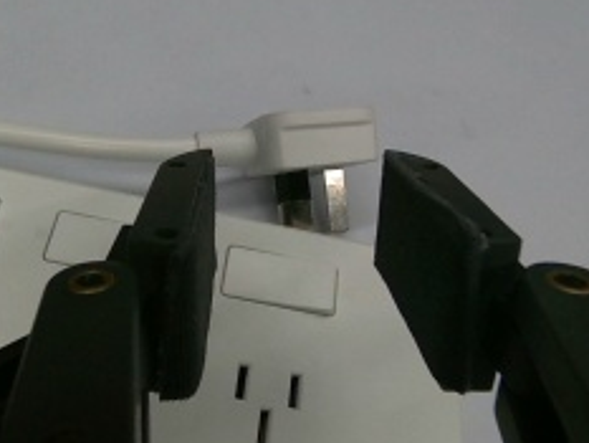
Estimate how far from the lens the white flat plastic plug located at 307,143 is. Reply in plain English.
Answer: Looking through the camera, the white flat plastic plug located at 307,143 is about 0.153 m away.
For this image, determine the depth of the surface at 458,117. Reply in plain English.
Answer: The surface at 458,117 has a depth from the camera of 0.213 m.
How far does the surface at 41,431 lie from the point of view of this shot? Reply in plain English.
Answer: The distance from the camera to the surface at 41,431 is 0.051 m.
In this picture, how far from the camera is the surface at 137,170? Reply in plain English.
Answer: The surface at 137,170 has a depth from the camera of 0.172 m.
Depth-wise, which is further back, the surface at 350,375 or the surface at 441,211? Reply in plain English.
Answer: Of the surface at 350,375 and the surface at 441,211, the more distant from the viewpoint is the surface at 350,375.
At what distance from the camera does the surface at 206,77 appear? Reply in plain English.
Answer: From the viewpoint of this photo, the surface at 206,77 is 0.196 m away.
